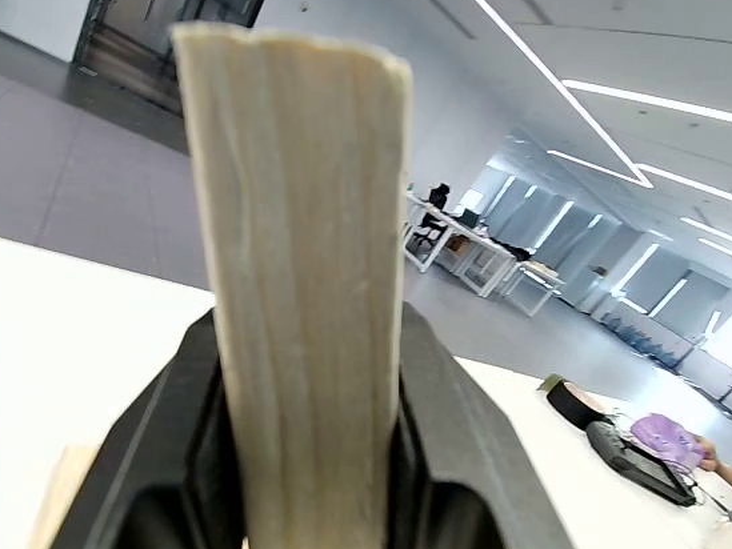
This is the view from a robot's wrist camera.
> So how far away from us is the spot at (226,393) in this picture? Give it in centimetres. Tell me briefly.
Roughly 6.0 cm.
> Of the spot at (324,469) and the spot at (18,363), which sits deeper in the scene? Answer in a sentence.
I think the spot at (18,363).
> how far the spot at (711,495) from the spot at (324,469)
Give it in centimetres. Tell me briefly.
Roughly 114.8 cm.
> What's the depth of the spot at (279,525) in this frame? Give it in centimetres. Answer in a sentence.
That's 6.4 cm.
